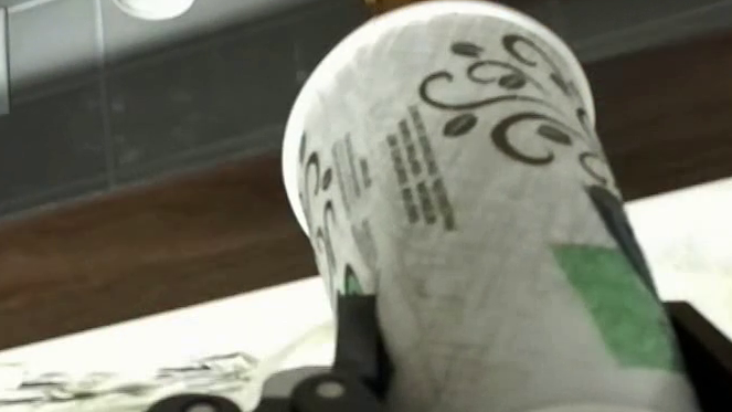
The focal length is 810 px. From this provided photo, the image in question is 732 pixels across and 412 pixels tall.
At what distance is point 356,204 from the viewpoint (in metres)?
0.178

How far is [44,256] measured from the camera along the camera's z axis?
31.9 cm

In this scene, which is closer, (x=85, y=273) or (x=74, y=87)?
(x=85, y=273)

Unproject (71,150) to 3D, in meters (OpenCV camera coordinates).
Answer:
(-0.276, -0.051, 0.765)

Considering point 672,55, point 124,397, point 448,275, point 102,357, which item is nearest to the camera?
point 448,275

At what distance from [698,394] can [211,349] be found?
23.9 centimetres

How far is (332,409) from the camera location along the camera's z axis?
0.380 feet

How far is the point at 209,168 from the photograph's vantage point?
1.049ft

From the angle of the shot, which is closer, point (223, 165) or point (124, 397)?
point (223, 165)

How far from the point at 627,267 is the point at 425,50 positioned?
0.077m

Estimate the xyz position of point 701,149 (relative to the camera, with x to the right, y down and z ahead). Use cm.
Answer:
(11.5, -1.9, 28.0)

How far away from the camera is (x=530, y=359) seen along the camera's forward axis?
0.444ft

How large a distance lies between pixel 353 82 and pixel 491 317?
0.276 ft

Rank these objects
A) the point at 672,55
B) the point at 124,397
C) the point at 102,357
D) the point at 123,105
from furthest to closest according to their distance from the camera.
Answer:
the point at 123,105 → the point at 124,397 → the point at 102,357 → the point at 672,55

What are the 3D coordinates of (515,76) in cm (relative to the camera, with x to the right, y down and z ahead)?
(3.5, -3.0, 19.2)

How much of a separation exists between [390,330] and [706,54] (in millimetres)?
199

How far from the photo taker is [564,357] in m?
0.135

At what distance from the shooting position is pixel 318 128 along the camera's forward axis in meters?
0.207

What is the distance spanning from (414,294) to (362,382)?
0.103ft

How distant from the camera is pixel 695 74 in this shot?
0.291 metres

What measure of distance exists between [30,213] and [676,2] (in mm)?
539

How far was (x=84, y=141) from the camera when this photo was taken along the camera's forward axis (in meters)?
0.765

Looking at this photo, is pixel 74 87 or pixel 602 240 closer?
pixel 602 240
